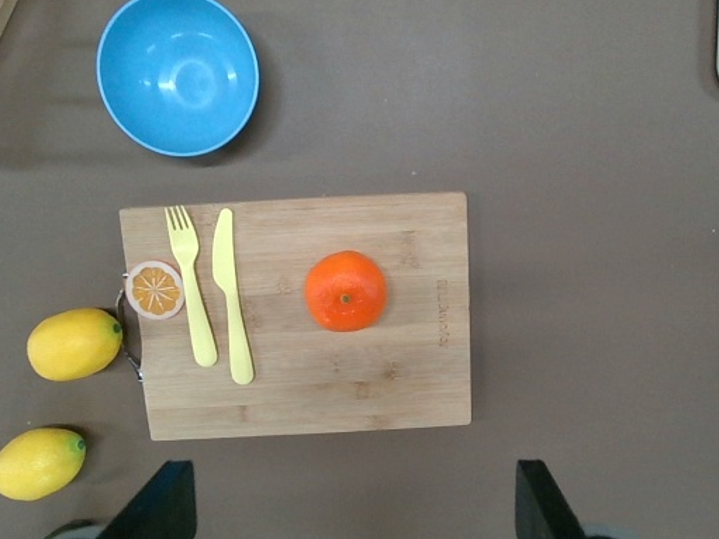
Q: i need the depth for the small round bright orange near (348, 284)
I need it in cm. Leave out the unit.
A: 47.5
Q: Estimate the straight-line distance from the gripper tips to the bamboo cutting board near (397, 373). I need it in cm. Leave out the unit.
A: 38.8
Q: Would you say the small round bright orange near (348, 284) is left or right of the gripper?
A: left
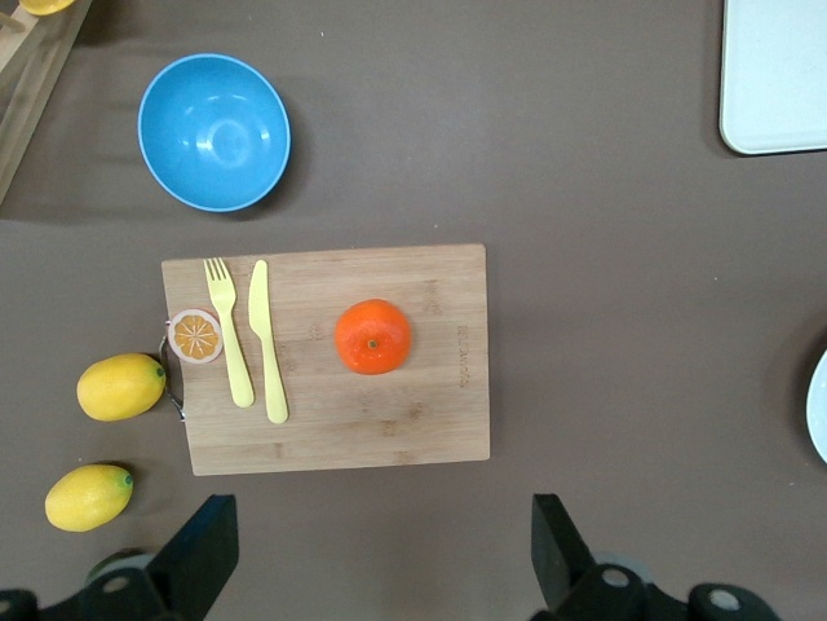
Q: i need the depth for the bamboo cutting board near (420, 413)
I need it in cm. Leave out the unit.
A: 54.3
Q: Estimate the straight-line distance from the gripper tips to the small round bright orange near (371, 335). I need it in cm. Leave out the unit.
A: 30.7
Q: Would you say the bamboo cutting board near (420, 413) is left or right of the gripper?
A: right
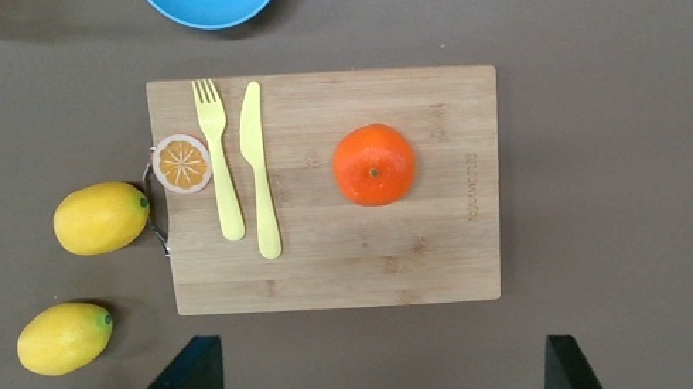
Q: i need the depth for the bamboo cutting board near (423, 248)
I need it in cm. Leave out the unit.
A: 54.8
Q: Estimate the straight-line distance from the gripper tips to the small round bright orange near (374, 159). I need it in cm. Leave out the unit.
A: 31.4
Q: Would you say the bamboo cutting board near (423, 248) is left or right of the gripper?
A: right
